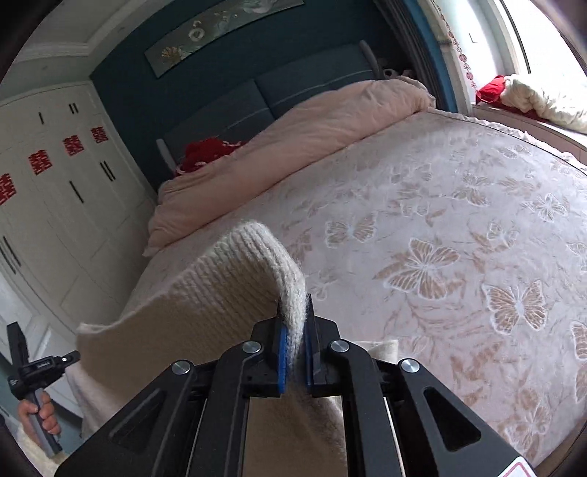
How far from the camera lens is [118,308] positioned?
3.800 feet

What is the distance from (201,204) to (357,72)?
1.54m

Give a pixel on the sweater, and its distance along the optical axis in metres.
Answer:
[206,301], 0.136 metres

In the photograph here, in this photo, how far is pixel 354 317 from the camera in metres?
0.32

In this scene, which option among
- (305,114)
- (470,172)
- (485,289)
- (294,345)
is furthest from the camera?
(305,114)

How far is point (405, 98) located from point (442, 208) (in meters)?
0.98

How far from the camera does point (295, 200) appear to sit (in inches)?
28.94

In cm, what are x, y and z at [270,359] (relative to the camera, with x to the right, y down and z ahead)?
(-0.9, 4.0, 7.4)

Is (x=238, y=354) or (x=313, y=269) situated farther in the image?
(x=313, y=269)

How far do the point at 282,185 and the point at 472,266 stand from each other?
772 millimetres

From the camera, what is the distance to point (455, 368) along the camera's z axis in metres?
0.19

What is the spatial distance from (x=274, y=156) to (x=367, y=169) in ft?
1.40

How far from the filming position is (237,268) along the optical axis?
13.2 cm

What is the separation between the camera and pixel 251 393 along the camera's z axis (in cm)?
6.3

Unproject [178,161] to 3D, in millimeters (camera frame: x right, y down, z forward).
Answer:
(-986, -714, 1639)

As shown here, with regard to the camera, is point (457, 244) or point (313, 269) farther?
point (313, 269)

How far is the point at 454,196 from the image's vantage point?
41.3 centimetres

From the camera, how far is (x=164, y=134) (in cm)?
157.6
